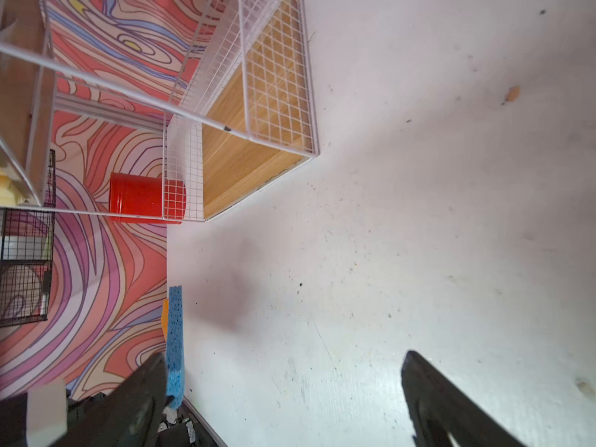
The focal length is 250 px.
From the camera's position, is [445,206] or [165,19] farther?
[165,19]

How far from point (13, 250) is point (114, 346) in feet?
1.102

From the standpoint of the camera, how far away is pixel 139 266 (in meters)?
0.727

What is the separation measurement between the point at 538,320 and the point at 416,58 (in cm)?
16.6

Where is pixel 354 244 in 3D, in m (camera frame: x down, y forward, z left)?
(0.017, 0.218, -0.047)

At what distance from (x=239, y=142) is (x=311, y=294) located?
0.231 metres

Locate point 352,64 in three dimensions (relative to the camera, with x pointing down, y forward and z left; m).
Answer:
(-0.133, 0.226, -0.048)

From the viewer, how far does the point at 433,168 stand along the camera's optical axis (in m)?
0.173

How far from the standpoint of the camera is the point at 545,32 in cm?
13.6

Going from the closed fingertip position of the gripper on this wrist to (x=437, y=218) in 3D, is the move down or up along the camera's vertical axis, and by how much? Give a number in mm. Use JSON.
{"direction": "up", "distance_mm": 53}

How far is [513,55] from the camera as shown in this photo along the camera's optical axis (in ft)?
0.473

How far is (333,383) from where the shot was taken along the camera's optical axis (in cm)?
22.8

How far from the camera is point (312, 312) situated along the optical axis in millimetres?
253

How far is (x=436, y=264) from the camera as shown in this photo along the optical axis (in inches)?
6.64

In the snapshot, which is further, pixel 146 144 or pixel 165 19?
pixel 146 144

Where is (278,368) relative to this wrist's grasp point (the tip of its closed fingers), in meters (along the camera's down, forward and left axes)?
(0.107, 0.196, 0.016)

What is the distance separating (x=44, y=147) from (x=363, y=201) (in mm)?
401

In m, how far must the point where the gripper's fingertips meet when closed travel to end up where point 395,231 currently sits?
0.133

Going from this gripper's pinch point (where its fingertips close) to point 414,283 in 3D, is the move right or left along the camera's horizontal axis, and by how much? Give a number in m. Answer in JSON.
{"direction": "right", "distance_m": 0.087}

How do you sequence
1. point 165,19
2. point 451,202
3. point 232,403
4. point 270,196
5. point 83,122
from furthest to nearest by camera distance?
point 83,122 > point 165,19 > point 232,403 > point 270,196 > point 451,202

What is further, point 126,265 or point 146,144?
point 146,144

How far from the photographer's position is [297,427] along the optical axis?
10.31 inches

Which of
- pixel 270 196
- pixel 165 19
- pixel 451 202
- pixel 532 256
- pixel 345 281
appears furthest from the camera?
pixel 165 19

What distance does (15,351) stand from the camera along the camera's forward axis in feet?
1.774

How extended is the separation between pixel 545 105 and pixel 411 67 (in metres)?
0.083

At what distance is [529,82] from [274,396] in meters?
0.337

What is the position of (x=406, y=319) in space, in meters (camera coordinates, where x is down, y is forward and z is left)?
(0.063, 0.182, -0.075)
